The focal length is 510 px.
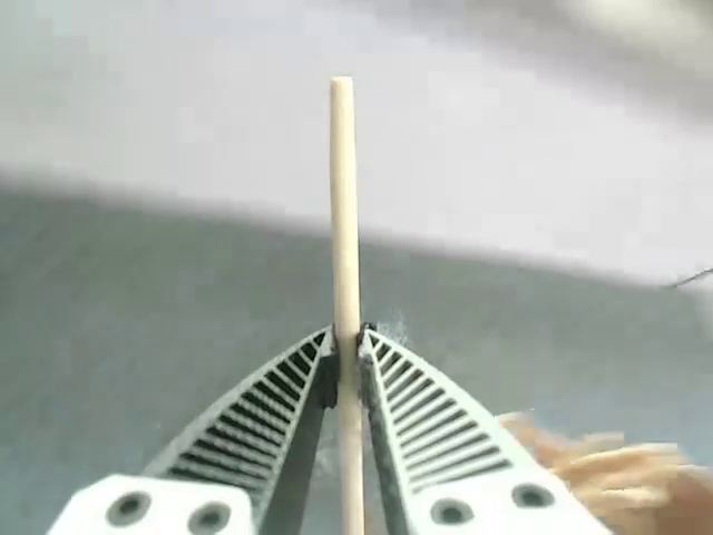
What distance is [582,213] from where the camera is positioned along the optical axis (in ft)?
1.979

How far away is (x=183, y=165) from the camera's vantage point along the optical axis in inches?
16.82

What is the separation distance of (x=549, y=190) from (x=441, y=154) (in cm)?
15.0

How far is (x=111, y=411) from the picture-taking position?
32.2 cm

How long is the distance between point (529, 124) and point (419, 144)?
13.6 centimetres

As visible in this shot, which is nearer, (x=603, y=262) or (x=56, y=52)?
(x=56, y=52)

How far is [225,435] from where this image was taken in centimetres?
9.5

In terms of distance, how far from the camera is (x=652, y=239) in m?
0.651

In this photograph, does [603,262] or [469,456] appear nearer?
[469,456]

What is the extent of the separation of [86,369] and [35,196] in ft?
0.446

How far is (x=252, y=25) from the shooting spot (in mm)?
426

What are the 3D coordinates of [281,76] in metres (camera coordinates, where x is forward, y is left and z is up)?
(0.448, 0.058, 0.163)

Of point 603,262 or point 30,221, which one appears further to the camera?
point 603,262

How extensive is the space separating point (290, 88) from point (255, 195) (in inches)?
3.96

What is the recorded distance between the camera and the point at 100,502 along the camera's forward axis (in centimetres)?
7.3

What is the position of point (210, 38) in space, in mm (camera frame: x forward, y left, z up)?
(420, 113, 184)

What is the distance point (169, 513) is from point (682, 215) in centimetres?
75.2

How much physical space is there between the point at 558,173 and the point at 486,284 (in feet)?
0.520

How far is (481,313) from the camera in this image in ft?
1.708

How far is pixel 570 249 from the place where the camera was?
0.615 m

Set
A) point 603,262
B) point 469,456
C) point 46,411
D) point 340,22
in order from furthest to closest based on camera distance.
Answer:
point 603,262
point 340,22
point 46,411
point 469,456

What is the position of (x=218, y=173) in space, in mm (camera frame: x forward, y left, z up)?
(439, 111, 76)

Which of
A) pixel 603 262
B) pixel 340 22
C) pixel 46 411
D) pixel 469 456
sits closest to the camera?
pixel 469 456
